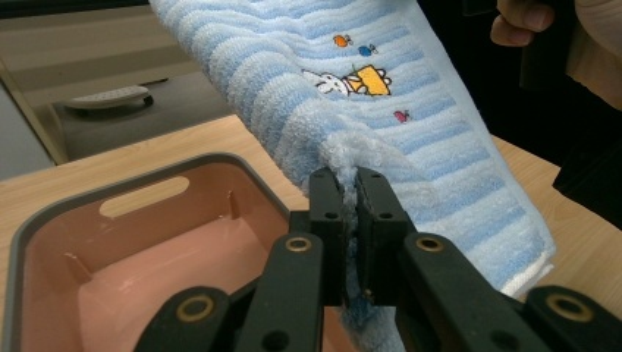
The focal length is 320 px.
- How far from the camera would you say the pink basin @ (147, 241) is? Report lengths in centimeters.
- 33.9 cm
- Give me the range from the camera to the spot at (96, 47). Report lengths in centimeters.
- 116.7 cm
